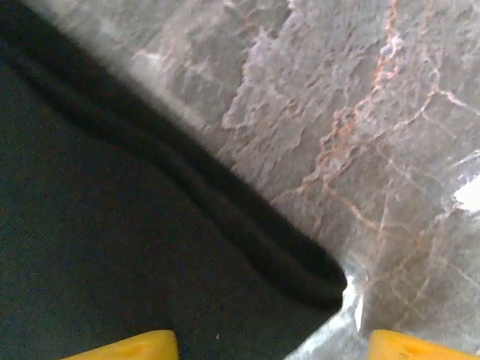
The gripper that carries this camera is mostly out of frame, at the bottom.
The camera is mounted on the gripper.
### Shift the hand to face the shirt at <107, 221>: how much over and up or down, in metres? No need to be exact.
0.04 to the left; 0.03 up

